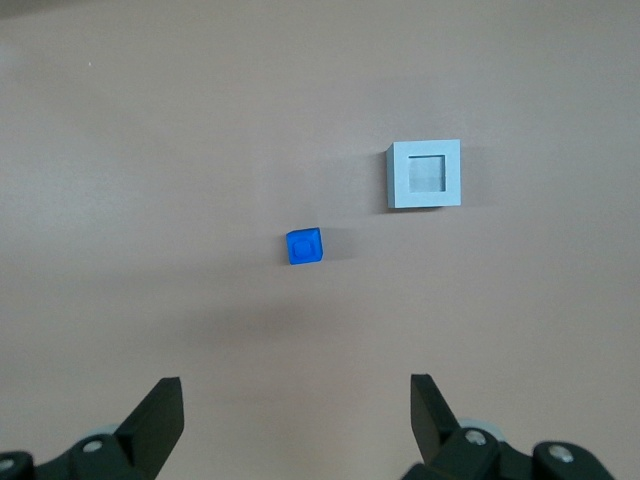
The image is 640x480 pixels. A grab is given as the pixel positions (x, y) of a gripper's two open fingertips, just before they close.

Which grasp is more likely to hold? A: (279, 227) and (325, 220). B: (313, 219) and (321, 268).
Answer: B

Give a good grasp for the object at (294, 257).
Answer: [[283, 249], [328, 242]]

